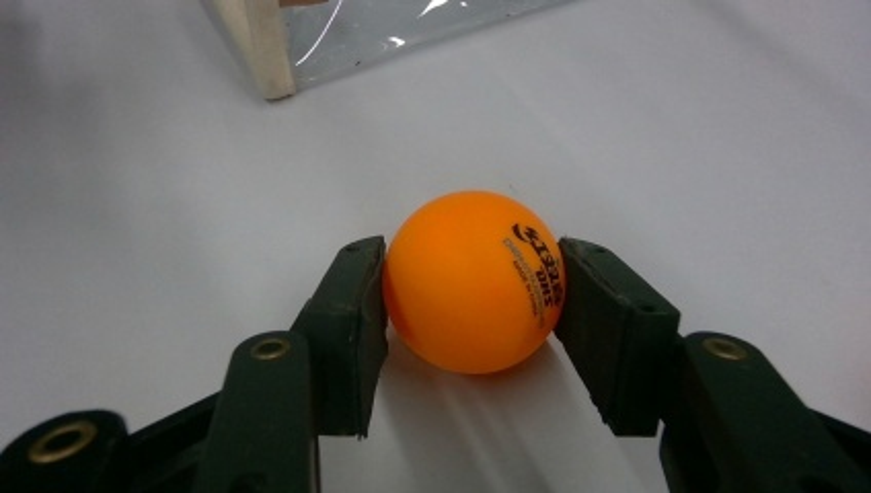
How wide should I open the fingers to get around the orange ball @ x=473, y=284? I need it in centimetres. About 3.2 centimetres
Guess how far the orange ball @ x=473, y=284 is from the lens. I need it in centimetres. About 7.0 centimetres
